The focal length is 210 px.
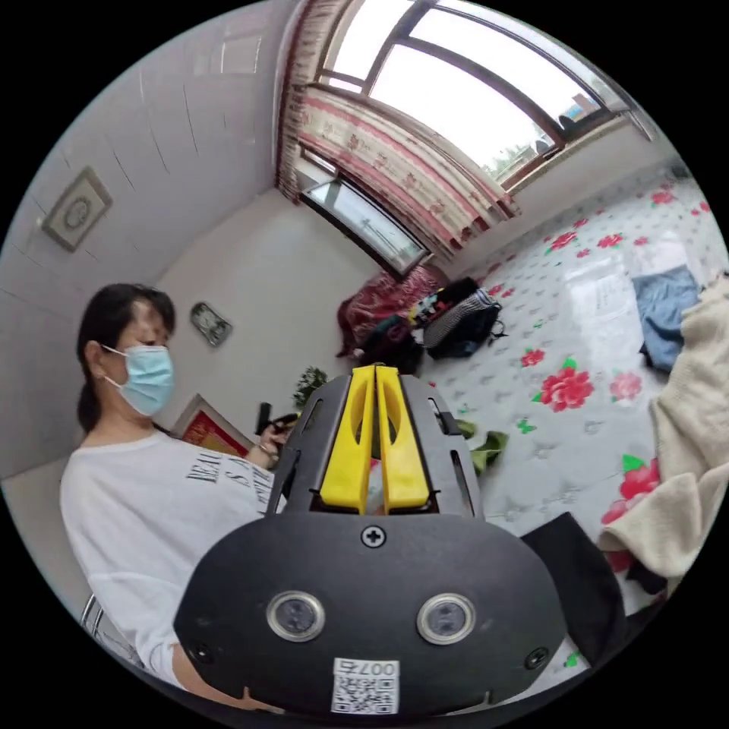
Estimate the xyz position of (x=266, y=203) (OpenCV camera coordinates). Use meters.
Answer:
(-1.566, -2.647, 2.491)

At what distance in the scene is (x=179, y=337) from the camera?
2159 millimetres

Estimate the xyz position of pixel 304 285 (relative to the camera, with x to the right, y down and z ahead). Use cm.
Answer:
(-84.9, -118.0, 266.6)

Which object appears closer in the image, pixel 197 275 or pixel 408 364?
pixel 408 364

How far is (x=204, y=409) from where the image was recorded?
7.676 ft

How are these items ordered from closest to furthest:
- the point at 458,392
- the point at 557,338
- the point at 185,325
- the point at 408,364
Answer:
the point at 557,338
the point at 458,392
the point at 408,364
the point at 185,325

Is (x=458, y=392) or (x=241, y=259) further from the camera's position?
(x=241, y=259)

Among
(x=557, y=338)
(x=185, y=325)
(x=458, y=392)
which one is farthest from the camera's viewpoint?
(x=185, y=325)

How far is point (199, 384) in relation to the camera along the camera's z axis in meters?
2.267

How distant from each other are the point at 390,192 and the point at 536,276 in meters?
1.815

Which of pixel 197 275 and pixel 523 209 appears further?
pixel 197 275

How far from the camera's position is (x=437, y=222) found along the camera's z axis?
6.301 ft

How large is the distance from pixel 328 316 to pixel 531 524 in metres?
2.809

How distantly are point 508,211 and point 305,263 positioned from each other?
8.259 ft

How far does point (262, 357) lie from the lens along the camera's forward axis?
250.3cm

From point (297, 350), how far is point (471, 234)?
244.6 cm

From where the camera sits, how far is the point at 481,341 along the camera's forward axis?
1.100 meters

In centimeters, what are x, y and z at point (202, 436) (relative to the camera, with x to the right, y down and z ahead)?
(-226.9, 85.9, 235.4)

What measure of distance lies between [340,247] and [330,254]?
18.5 cm

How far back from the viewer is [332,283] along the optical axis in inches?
109.30

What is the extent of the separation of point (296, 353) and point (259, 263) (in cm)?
139.0

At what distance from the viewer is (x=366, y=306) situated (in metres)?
2.418

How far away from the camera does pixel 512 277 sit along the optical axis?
4.300ft
